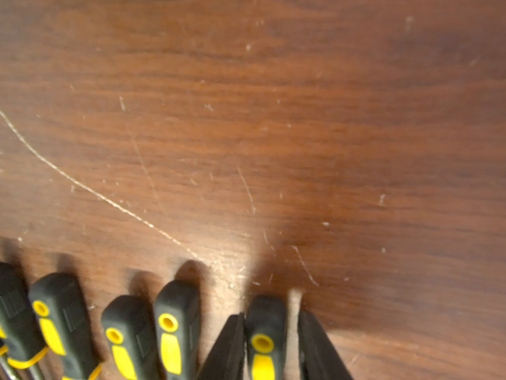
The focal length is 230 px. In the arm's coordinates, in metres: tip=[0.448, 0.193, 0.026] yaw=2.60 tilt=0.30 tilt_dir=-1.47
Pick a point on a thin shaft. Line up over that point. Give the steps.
Thin shaft: at (35, 371)
Spot straight below the gripper: (271, 330)
Offset right in the picture ~ -0.147 m
Offset up in the picture ~ -0.060 m
Picture right, in the arm's axes = (cos(yaw), sin(yaw)) = (cos(2.60), sin(2.60)) = (-0.857, 0.516)
Picture up, in the arm's axes = (-sin(yaw), cos(yaw)) = (-0.516, -0.857)
Move = offset right * picture right + offset up * picture up = -0.147 * (-0.857, 0.516) + (-0.060) * (-0.516, -0.857) = (0.157, -0.024) m
Goal = tip + move = (0.448, 0.193) + (0.157, -0.024) = (0.605, 0.169) m
Length of the move = sqrt(0.157**2 + (-0.024)**2) = 0.159 m
Lined up to begin with (within 0.02 m)? 0.159 >= 0.02, so no
